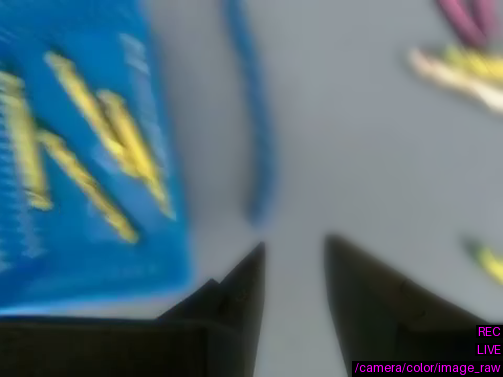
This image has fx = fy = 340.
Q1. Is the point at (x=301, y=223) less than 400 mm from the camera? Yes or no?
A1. yes

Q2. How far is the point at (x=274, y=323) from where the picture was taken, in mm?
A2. approx. 215 mm

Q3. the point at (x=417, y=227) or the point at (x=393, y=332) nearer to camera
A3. the point at (x=393, y=332)

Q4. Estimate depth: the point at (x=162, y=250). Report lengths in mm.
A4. approx. 198 mm

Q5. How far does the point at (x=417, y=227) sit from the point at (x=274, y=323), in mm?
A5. approx. 107 mm

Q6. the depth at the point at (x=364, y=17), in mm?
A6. approx. 189 mm

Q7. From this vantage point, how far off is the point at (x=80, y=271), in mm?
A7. approx. 190 mm

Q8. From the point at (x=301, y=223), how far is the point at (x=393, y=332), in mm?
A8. approx. 145 mm

